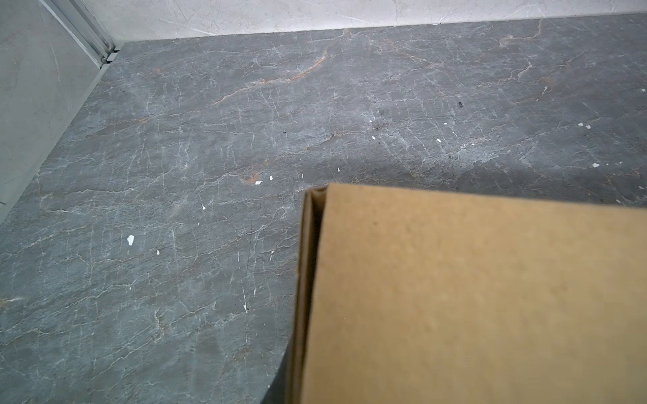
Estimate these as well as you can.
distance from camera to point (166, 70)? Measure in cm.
I'd say 33.7cm.

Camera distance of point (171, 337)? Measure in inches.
Close to 7.0in.

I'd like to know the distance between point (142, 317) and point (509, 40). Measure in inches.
Approximately 21.5in.

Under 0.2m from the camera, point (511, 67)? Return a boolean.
False

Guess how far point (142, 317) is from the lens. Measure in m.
Around 0.185m.

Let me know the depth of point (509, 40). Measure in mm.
The depth is 335mm.

